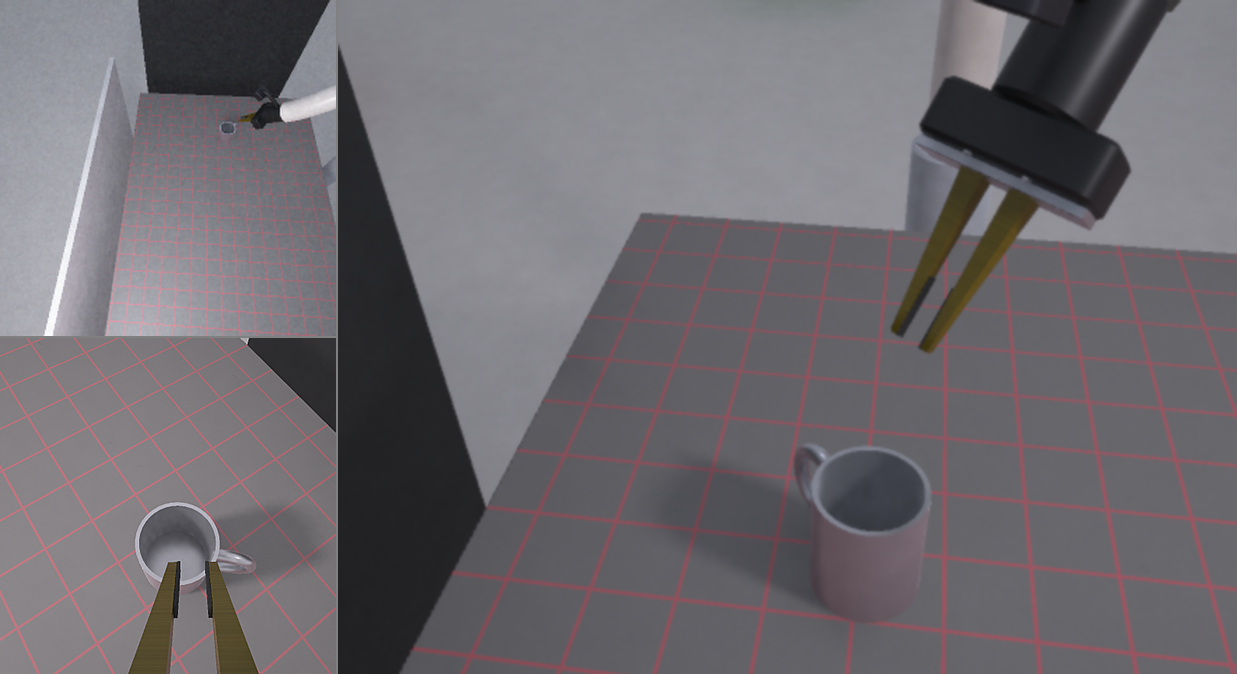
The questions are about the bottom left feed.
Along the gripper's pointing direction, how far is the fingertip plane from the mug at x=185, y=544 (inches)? 5.8 inches forward.
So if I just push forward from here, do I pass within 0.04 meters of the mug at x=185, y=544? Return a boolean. false
